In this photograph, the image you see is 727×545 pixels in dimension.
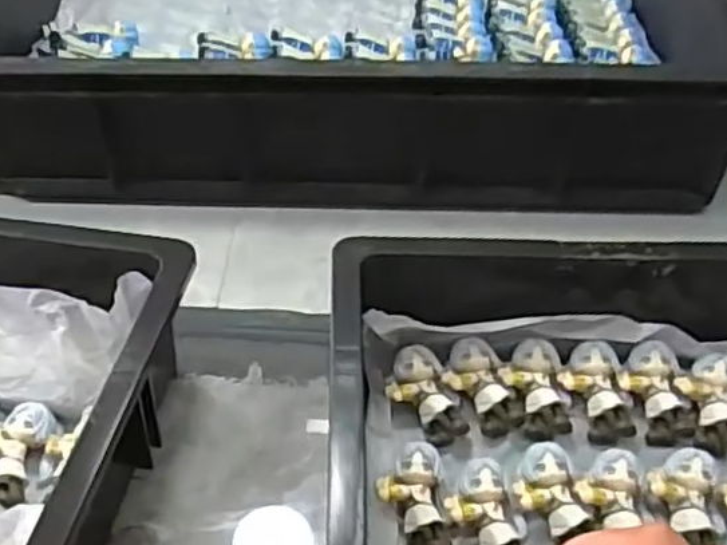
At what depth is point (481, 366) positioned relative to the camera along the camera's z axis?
48.7 cm

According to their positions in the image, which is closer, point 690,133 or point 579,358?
point 579,358

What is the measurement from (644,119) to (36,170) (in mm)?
440

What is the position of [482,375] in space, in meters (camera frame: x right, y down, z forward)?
(0.069, 0.061, 0.483)

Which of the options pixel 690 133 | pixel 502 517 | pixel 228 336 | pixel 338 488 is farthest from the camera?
pixel 690 133

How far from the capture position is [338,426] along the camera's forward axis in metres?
0.37

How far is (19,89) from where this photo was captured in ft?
1.78

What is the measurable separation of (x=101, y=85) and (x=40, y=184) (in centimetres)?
12.1

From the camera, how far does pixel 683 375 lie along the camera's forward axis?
0.50m

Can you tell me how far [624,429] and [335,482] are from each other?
20.0 cm

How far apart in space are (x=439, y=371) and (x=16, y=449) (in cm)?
24.5

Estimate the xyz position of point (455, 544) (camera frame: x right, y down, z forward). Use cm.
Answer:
(4.8, 14.3, 42.6)

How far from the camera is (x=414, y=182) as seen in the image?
0.62m

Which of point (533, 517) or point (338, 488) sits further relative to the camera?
point (533, 517)

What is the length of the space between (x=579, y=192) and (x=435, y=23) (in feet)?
0.69

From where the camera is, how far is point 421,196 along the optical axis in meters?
0.63

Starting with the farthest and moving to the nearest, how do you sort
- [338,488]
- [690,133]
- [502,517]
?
1. [690,133]
2. [502,517]
3. [338,488]

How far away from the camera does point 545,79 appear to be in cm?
55.6

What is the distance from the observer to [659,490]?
1.428ft

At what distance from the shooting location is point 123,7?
2.519 feet

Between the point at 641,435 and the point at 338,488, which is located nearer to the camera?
the point at 338,488

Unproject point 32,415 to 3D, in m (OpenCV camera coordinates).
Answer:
(-0.183, 0.079, 0.433)

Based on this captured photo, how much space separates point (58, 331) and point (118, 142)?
19.0 centimetres
